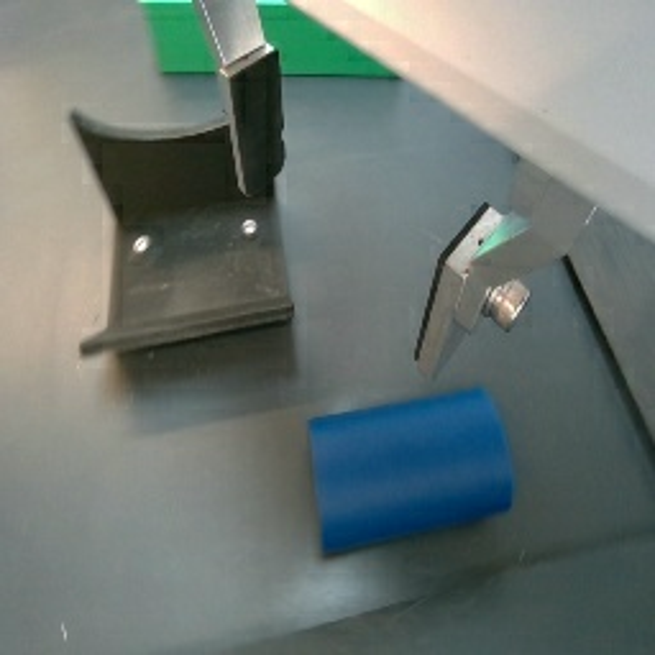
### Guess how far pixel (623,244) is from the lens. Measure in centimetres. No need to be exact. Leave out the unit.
26

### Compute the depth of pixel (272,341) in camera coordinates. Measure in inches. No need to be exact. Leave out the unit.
10

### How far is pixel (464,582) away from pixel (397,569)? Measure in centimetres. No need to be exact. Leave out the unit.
4

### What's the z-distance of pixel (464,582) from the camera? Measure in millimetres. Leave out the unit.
211

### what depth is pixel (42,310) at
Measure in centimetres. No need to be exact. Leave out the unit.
27

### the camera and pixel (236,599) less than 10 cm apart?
Nope

